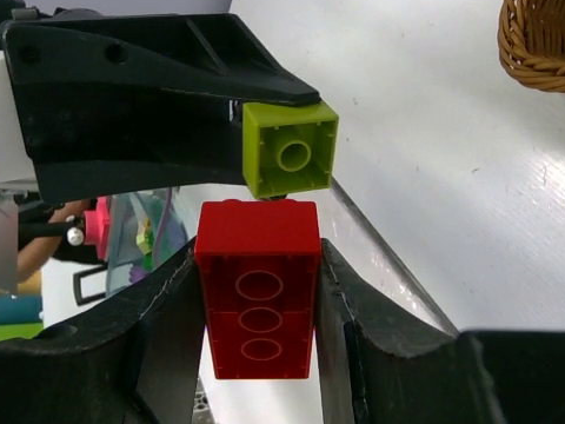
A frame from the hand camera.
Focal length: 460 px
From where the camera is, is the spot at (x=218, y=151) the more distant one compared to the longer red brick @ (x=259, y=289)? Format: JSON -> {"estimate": true}
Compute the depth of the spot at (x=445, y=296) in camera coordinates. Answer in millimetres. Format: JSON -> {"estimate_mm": 383}
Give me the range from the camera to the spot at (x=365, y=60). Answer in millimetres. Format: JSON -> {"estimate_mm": 464}
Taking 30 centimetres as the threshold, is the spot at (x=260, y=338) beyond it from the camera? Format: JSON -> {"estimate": false}
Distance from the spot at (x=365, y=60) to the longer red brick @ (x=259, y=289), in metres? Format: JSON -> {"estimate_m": 0.388}
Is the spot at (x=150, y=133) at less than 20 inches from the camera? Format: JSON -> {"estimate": true}
